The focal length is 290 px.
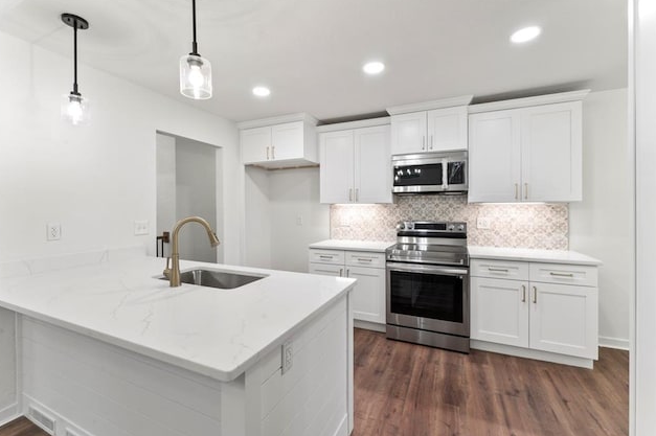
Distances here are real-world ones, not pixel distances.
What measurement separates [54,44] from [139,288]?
5.88 ft

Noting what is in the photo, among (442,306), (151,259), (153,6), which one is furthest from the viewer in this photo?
(442,306)

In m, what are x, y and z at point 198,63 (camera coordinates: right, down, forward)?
(-0.59, -0.71, 1.32)

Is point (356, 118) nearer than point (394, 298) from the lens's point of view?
No

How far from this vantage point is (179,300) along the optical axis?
131 centimetres

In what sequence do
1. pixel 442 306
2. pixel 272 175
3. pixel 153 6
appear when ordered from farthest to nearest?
pixel 272 175 > pixel 442 306 > pixel 153 6

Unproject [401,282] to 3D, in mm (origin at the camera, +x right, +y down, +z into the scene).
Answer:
(735, 650, 2913)

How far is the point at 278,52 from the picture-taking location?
2.06 metres

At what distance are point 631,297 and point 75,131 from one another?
10.1 ft

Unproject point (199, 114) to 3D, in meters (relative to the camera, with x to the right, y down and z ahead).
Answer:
(-1.41, -1.14, 3.17)

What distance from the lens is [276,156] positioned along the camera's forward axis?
3.52 m

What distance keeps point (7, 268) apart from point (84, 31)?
1.54 m

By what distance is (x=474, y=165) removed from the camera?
2.91m

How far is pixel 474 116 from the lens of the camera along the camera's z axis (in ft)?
9.49

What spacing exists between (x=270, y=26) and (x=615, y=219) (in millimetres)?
3442

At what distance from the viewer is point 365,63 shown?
221cm

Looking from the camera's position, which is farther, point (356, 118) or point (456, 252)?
point (356, 118)

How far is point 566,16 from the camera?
1.67 m

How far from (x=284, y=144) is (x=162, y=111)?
128cm

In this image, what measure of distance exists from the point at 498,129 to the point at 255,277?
8.68 feet

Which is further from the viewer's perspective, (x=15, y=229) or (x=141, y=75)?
(x=141, y=75)

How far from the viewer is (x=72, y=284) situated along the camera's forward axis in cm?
155

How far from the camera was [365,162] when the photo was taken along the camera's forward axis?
340cm
